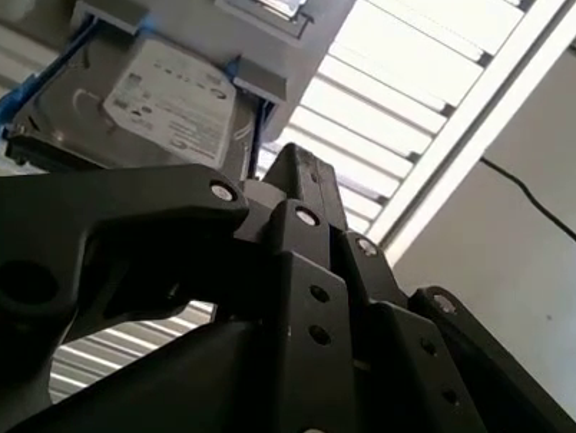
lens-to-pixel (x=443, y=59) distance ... 14.0 in.
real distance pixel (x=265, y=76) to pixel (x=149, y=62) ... 2.8 in.
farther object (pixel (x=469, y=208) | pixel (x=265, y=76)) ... Pixel (x=469, y=208).
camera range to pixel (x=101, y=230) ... 3.4 in.
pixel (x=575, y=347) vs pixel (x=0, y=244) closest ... Pixel (x=0, y=244).
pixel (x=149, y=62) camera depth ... 11.9 in.
